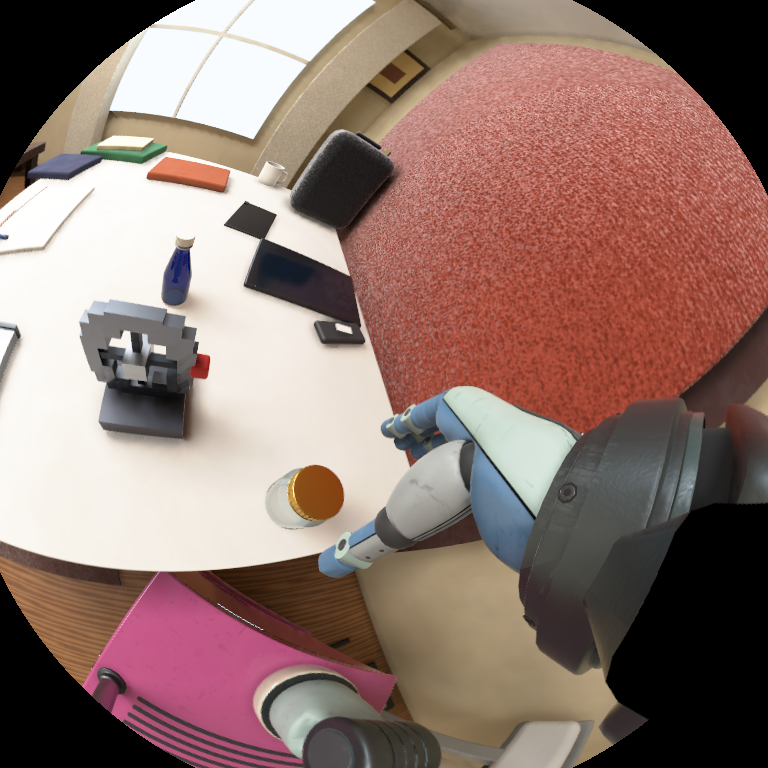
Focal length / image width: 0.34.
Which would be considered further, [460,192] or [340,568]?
[460,192]

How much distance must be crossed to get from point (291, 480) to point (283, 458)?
0.349ft

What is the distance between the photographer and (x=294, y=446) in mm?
372

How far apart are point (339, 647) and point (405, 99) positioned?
357.1 cm

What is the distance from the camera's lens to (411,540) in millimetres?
81

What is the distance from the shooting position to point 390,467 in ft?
1.556

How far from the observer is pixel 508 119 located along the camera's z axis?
41.4 centimetres

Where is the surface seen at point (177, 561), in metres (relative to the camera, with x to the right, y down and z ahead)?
(-0.237, 0.204, 0.177)

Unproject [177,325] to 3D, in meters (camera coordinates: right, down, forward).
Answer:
(-0.183, -0.052, 0.173)

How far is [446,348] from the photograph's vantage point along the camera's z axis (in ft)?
1.806

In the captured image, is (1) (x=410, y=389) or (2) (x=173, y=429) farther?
(1) (x=410, y=389)

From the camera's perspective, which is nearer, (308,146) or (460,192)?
(460,192)

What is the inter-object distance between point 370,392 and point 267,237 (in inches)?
21.20

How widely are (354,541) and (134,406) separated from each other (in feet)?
1.042

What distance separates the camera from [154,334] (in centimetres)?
16.5

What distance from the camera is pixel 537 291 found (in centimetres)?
40.2

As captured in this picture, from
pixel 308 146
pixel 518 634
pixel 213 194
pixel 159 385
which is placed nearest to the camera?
pixel 159 385

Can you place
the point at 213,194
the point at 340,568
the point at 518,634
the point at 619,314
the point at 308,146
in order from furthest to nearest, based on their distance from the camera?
1. the point at 308,146
2. the point at 213,194
3. the point at 518,634
4. the point at 619,314
5. the point at 340,568

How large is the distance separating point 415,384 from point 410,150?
0.956m

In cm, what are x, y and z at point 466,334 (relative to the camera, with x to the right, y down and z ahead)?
(17.3, -10.4, 51.5)

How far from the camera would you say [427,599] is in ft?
2.203

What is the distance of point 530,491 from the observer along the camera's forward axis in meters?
0.047

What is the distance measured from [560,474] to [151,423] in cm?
36.3
